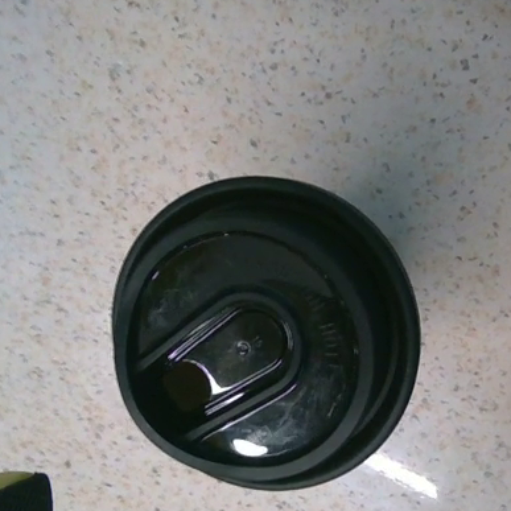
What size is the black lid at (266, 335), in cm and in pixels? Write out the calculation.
Real size ≈ 8.2 cm
Edges: (266, 178), (266, 486)
Apparent size = 486 - 178 = 308 px
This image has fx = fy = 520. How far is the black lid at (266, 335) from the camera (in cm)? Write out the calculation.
Distance = focal length · real size / apparent size = 520 · 8.2 / 308 = 13.8 cm
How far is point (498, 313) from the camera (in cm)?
22.9
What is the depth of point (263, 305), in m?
0.129
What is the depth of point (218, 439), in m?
0.136
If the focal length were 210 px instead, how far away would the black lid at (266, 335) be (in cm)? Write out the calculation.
Distance = focal length · real size / apparent size = 210 · 8.2 / 308 = 5.6 cm
